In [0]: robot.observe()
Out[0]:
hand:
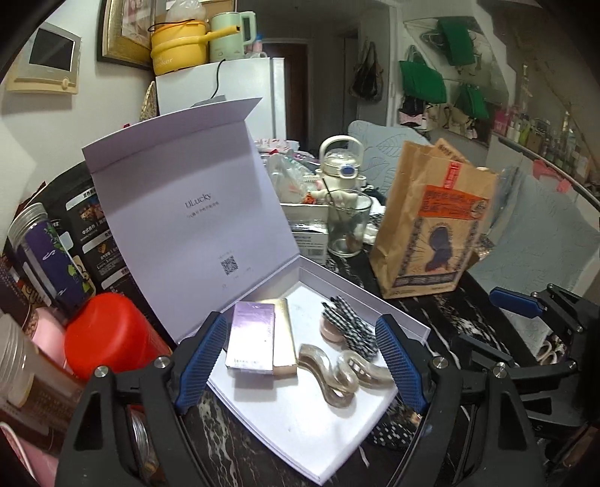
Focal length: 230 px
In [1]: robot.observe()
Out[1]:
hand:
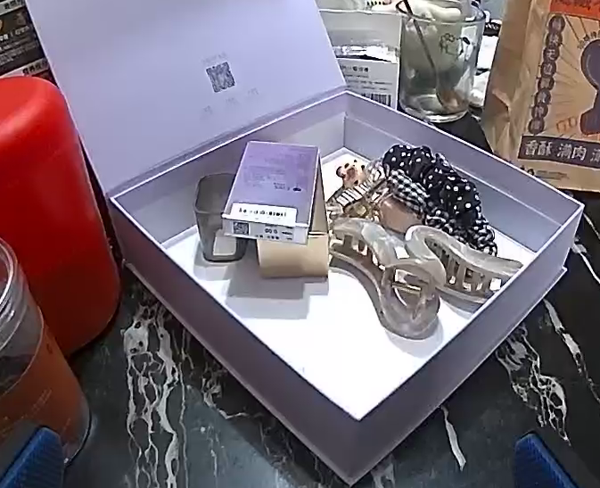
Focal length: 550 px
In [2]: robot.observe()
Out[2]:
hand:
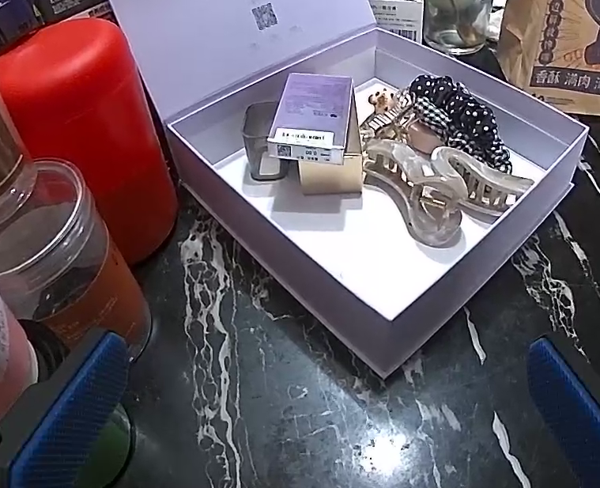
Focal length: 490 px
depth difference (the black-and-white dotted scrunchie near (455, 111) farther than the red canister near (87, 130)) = 89 mm
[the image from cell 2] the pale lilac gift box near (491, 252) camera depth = 272 mm
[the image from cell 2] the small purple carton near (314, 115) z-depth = 328 mm
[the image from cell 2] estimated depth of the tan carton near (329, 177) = 339 mm
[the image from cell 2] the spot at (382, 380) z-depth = 263 mm
